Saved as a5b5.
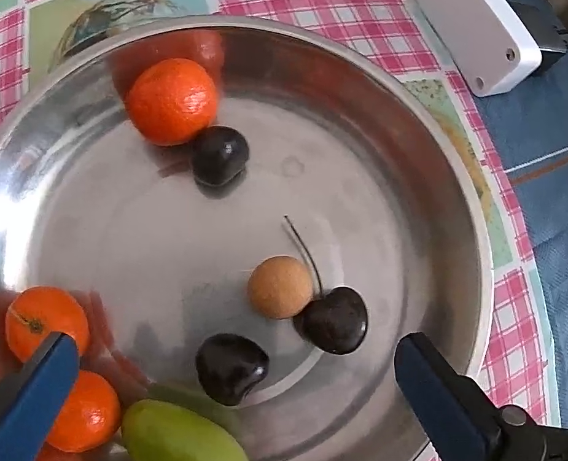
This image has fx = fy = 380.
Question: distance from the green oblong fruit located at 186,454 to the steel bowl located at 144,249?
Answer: The distance is about 3.6 in.

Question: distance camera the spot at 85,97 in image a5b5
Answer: 5.9 in.

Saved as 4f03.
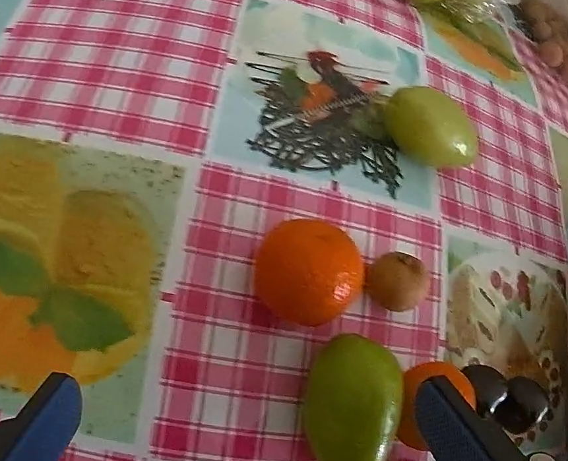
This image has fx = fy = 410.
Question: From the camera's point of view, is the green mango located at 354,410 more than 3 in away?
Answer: yes

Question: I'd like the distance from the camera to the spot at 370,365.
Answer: The depth is 5.2 in.

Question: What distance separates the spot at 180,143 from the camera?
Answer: That's 6.8 in.

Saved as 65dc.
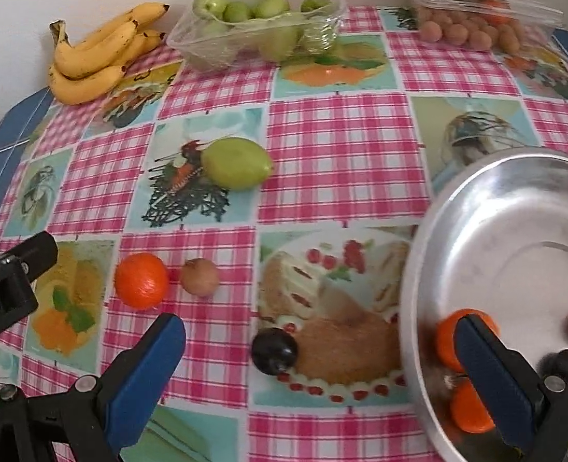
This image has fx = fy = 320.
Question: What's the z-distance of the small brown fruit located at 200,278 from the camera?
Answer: 7.7 in, roughly.

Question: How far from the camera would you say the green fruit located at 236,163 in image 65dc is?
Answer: Somewhere near 8.5 in.

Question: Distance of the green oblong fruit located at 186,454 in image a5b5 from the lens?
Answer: I'd say 4.6 in.

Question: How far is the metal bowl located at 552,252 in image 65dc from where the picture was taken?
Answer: It's 6.6 in away.

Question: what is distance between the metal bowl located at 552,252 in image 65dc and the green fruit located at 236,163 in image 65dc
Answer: About 9.4 in, straight-line.

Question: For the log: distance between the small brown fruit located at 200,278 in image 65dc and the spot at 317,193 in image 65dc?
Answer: Roughly 4.0 in.

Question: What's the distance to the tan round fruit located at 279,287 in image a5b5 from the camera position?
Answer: Looks like 5.7 in.

